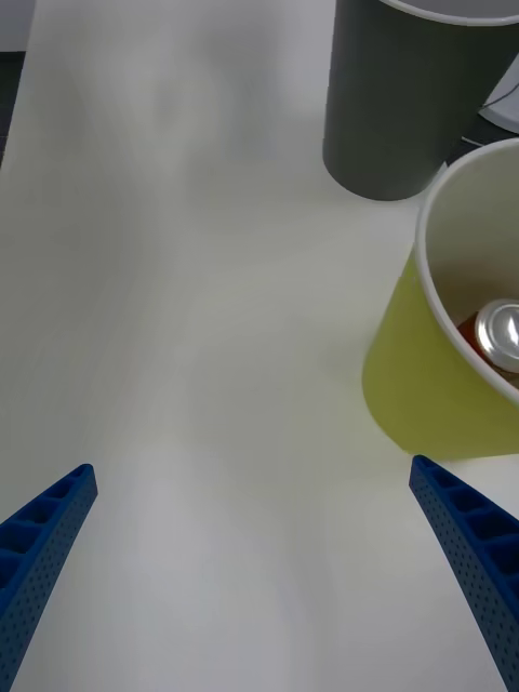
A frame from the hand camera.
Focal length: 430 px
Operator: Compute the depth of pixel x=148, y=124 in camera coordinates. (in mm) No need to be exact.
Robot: ~623 mm
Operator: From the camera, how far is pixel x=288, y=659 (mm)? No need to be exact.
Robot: ~379 mm
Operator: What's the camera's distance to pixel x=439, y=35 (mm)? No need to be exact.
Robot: ~349 mm
